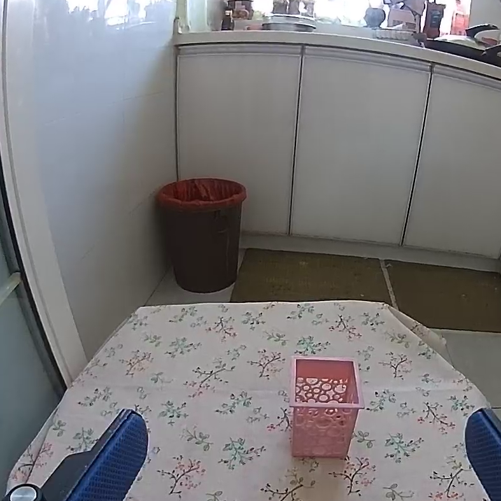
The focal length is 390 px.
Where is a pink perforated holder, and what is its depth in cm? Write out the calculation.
Location: (325, 413)
Edge pixels: (291, 408), (360, 408)
Size in pixels = 360 − 291 = 69 px
Real size ≈ 7.2 cm
Depth = focal length × real size ÷ size in pixels = 390 × 7.2 ÷ 69 = 40.7 cm
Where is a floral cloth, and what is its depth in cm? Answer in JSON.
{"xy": [207, 372], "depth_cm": 55.7}
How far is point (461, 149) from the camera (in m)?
1.172
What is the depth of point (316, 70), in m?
1.051
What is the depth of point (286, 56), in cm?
102.8
